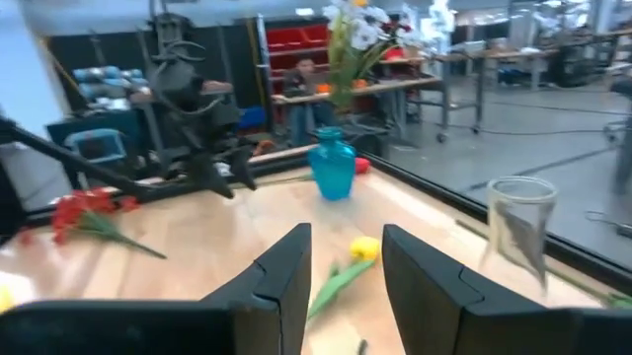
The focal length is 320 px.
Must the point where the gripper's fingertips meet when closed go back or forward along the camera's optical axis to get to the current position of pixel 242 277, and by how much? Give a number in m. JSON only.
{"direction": "back", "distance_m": 0.043}

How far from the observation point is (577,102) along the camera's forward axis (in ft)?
14.003

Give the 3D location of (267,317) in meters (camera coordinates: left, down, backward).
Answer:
(0.008, 0.021, -0.048)

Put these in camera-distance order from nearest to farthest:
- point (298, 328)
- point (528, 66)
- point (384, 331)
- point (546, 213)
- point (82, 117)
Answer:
point (298, 328)
point (546, 213)
point (384, 331)
point (82, 117)
point (528, 66)

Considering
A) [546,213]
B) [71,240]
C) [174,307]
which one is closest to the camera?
[174,307]

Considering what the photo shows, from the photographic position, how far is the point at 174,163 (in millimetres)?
469

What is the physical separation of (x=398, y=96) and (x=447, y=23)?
3.175 ft

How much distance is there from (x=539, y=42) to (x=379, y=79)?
2660 mm

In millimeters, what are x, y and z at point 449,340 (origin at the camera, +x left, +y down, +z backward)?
(-26, 31, -61)

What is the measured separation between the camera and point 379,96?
4.131 m

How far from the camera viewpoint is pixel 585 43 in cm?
434.4

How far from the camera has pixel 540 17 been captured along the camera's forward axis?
4.431 metres

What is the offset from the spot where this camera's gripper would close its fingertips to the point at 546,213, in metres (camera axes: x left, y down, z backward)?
(-0.154, 0.006, -0.119)

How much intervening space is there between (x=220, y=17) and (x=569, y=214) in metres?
4.091

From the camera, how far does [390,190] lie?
602 mm

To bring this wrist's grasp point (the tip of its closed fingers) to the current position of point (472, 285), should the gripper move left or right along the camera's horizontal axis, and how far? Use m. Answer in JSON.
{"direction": "right", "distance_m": 0.021}

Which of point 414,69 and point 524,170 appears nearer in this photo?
point 524,170

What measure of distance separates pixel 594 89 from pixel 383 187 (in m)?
5.642

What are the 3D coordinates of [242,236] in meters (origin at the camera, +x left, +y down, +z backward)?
(0.118, 0.090, -0.502)

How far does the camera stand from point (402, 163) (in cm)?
326.2

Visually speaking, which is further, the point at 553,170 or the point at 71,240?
the point at 553,170

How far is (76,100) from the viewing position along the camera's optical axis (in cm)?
393.2

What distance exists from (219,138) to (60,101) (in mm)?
4660

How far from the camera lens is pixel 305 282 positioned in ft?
0.284

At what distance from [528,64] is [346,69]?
18.423ft

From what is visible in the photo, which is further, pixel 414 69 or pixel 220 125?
pixel 414 69

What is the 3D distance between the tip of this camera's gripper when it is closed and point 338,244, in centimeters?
35.1
